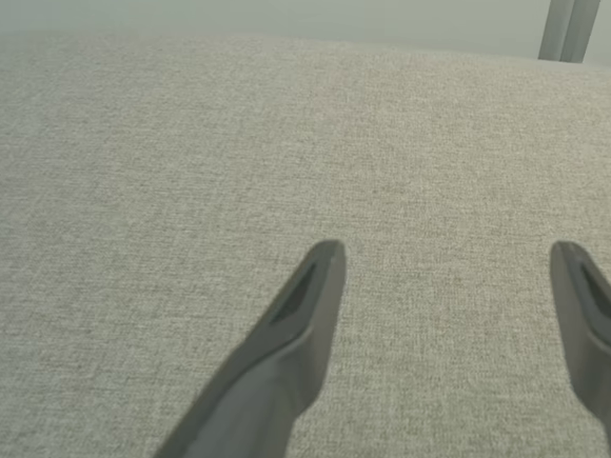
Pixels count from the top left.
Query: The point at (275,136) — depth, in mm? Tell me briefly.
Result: The distance between the lens and the point at (275,136) is 278mm.
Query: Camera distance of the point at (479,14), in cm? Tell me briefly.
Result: In this image, the depth of the point at (479,14) is roughly 64.2cm.
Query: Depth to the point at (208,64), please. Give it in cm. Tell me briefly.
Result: The camera is separated from the point at (208,64) by 34.7cm.
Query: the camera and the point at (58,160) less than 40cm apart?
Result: yes
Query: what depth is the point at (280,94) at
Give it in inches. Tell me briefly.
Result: The distance from the camera to the point at (280,94) is 12.4in.
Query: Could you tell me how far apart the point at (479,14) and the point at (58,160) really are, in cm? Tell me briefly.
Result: The point at (479,14) and the point at (58,160) sit about 56.0cm from each other.
